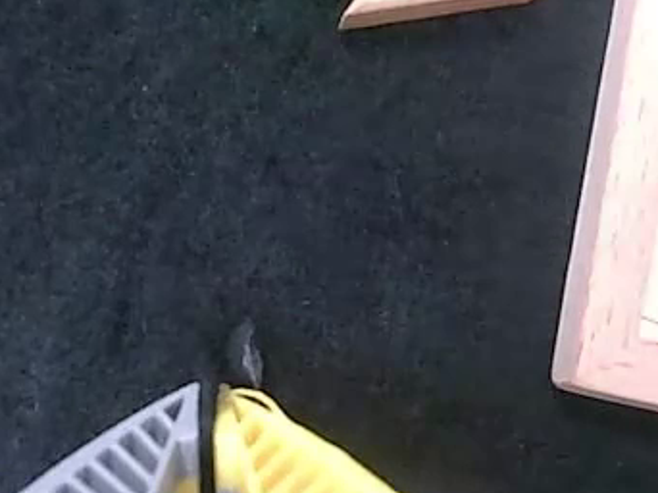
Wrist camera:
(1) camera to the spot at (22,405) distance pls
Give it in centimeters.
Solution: It's about 13.1 centimeters away.
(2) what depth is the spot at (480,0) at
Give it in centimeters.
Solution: It's about 14.8 centimeters away.
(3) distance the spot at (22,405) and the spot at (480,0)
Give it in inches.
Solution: Roughly 3.9 inches in a straight line.
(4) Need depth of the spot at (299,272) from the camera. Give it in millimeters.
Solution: It's 141 millimeters away.
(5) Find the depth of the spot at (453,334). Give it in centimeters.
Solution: 14.4 centimeters.
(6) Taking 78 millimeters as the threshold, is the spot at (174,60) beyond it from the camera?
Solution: Yep
